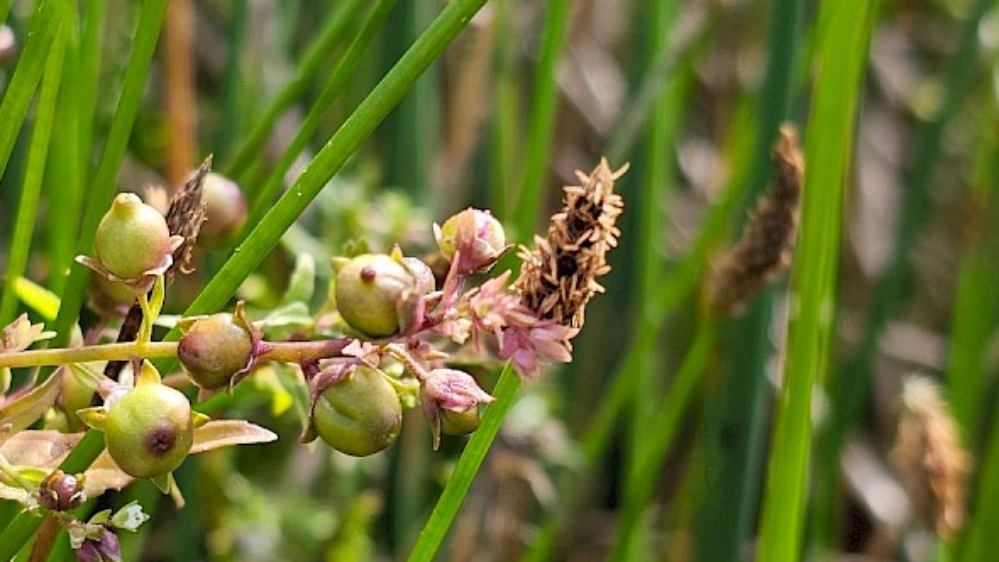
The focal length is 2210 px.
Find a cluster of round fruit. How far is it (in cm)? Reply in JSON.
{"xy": [327, 366], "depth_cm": 12.7}
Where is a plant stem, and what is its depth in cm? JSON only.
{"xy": [0, 364], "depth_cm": 12.9}
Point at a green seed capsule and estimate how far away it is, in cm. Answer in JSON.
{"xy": [149, 430], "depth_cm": 12.4}
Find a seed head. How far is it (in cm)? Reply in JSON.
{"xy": [573, 251], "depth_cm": 12.3}
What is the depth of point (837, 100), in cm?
14.6
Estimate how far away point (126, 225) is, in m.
0.128
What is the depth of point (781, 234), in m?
0.175
